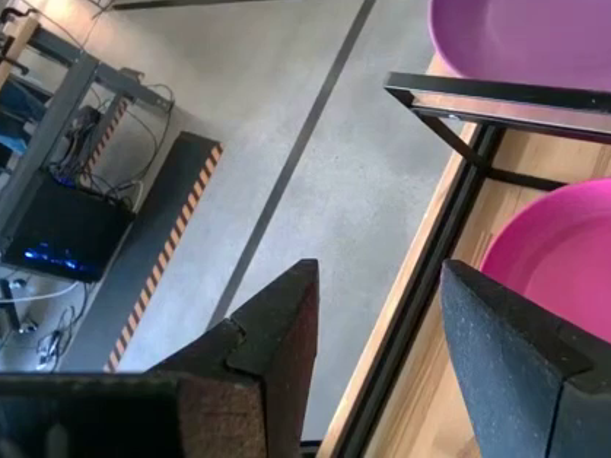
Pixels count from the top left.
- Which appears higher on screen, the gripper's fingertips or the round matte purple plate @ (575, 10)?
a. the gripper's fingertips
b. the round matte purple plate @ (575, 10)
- b
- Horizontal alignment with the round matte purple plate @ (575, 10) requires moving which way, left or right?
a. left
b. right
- b
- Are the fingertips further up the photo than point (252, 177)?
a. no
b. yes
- a
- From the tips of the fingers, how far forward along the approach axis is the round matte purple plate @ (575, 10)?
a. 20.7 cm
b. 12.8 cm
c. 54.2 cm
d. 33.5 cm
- a
